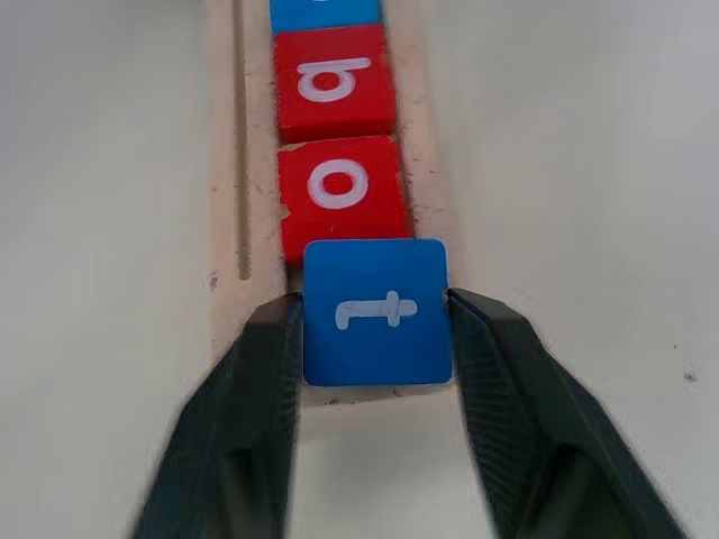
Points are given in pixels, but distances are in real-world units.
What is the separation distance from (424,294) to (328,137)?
1.92 inches

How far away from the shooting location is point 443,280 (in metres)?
0.097

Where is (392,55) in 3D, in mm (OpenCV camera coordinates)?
(11, -61, 126)

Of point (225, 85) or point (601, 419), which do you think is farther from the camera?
point (225, 85)

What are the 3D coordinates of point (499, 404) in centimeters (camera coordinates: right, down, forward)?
(2.3, 2.1, 6.9)

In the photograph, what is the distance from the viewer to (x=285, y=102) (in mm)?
113

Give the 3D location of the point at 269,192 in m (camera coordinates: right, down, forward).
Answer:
(-0.022, -0.020, 0.115)

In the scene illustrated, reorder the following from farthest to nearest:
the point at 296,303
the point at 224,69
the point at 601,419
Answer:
the point at 224,69
the point at 296,303
the point at 601,419

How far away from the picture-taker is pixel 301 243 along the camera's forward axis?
0.107 m

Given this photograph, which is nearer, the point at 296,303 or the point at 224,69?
the point at 296,303

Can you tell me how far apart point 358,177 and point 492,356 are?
2.24 inches

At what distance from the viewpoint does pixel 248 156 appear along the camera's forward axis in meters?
0.119

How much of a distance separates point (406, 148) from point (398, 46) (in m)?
0.033

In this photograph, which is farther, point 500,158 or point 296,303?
point 500,158

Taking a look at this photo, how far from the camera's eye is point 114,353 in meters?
0.126

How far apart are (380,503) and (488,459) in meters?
0.023

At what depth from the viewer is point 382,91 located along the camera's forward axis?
113 millimetres

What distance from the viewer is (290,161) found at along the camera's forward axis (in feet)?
0.365

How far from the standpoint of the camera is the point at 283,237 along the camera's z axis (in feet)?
0.352

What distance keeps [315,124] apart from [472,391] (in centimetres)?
7.3

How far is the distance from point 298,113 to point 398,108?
0.095 ft

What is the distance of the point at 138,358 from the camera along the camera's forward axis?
0.412ft

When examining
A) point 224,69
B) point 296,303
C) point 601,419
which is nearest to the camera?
point 601,419
